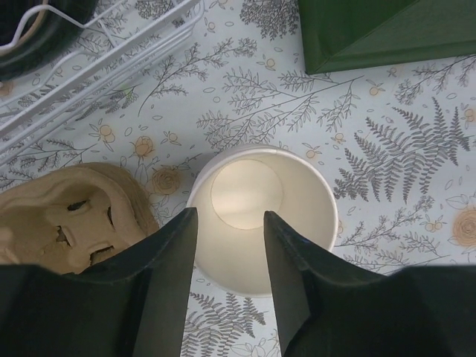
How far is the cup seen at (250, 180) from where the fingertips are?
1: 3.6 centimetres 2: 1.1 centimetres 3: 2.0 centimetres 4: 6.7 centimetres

4

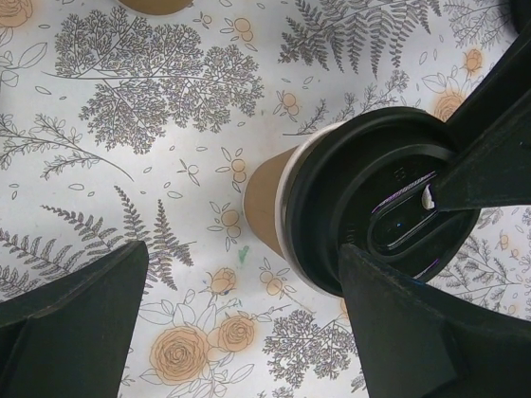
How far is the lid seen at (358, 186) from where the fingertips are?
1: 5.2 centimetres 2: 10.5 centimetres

1

